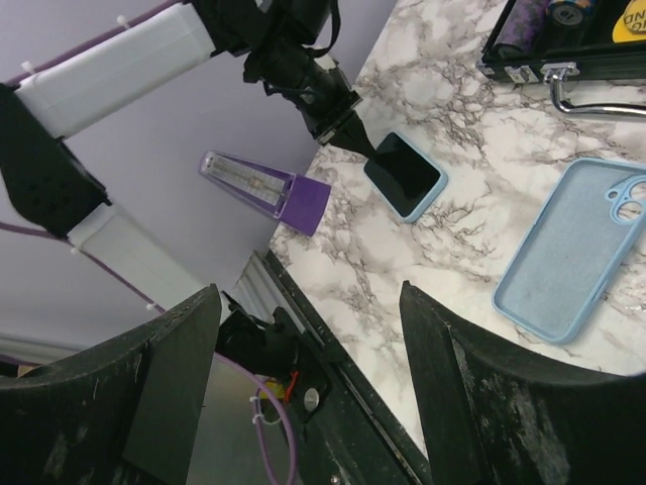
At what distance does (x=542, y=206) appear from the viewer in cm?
34.6

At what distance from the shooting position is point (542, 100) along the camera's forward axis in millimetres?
394

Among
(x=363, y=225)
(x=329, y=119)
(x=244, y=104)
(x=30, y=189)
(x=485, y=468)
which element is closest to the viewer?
(x=485, y=468)

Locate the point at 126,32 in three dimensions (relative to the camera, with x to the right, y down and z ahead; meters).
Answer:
(-0.187, -0.199, 0.368)

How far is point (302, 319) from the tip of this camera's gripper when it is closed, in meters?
0.47

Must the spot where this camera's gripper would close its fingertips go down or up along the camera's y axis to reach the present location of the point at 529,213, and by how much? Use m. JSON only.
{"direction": "up", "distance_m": 0.048}

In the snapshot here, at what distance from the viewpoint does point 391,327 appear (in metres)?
0.46

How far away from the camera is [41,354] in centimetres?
67.7

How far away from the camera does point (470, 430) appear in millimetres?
78

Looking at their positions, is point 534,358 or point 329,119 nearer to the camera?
point 534,358

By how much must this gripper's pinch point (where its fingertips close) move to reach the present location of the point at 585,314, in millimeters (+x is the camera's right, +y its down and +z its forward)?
(202, 33, 146)

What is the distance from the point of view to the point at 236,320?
1.636 feet

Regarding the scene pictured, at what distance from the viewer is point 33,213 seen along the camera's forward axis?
0.35m

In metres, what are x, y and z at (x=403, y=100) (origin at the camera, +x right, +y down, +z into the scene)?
(0.114, -0.212, 0.581)

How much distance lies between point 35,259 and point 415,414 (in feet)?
2.09

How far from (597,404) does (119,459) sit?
8.2cm

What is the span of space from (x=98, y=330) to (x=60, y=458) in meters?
0.79

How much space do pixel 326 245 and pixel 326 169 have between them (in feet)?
0.50

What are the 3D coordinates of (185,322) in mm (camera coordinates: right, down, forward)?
(-40, 22, 112)

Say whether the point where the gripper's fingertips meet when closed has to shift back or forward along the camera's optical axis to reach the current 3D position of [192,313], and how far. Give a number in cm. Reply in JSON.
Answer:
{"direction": "back", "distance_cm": 3.0}

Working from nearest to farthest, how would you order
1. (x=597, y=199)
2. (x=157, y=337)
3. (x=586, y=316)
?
(x=157, y=337) < (x=586, y=316) < (x=597, y=199)

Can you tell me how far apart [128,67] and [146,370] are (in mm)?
378

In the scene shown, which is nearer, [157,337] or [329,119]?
[157,337]

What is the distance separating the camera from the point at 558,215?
0.34 metres

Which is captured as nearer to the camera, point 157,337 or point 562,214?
point 157,337

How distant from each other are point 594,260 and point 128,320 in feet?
2.46

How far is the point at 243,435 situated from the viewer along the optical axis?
2.037 ft
